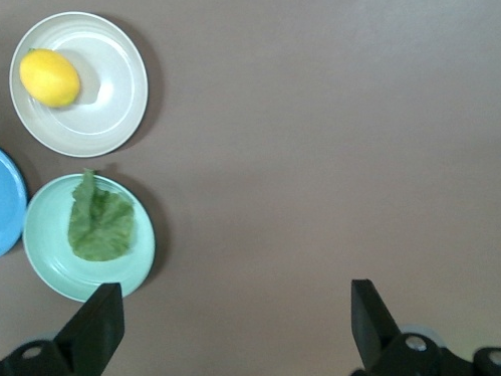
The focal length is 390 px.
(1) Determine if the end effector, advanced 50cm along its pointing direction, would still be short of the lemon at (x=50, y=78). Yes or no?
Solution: No.
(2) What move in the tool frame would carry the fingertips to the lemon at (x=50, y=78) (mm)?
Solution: left by 261, up by 104 and forward by 350
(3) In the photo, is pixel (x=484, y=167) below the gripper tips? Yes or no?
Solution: No.
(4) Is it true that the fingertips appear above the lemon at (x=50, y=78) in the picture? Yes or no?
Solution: No.
